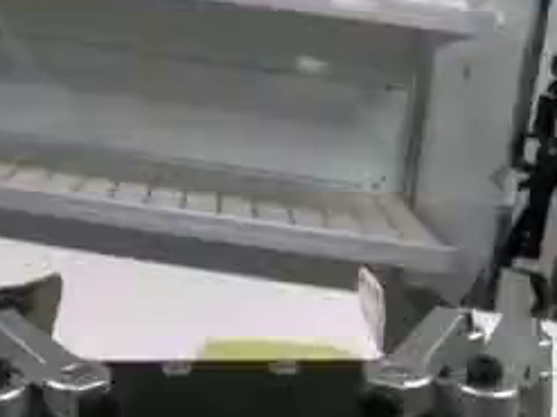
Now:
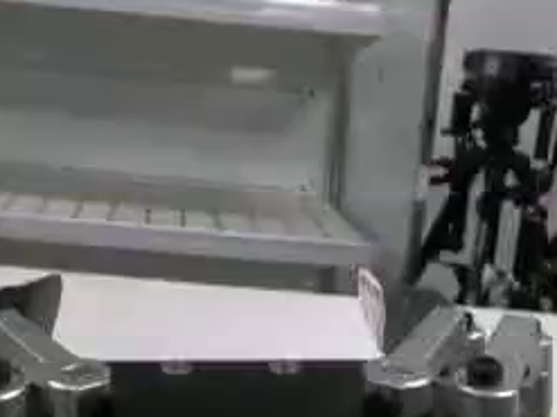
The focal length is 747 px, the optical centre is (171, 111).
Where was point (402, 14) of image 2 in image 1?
[492, 11]
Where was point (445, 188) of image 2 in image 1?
[526, 193]
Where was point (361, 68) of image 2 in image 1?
[445, 65]
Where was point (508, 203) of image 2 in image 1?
out of view
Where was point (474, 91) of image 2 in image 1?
out of view
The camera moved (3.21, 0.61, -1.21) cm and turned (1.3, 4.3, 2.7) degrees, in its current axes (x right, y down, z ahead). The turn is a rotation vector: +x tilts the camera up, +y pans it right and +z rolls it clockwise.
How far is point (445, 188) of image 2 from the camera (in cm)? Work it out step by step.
Match in image 1: (526, 193)
Lens distortion: small
With the camera's turn undone = (526, 193) rotated by (-1.3, -4.3, -2.7) degrees = (464, 192)
Disparity in x = 464 - 445 = 19 px
Pixels from centre = 464 - 171 = 293 px
Depth = (focal length × move right - pixels from centre × move ahead) / disparity = (747 × 3.21 - 293 × (-1.21)) / 19 = (2397.87 - (-354.53)) / 19 = 2752.4 / 19 = 144.9 cm
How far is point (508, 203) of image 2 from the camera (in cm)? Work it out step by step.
Match in image 1: out of view, so can't triangulate
Depth by eye ≈ 126.6 cm
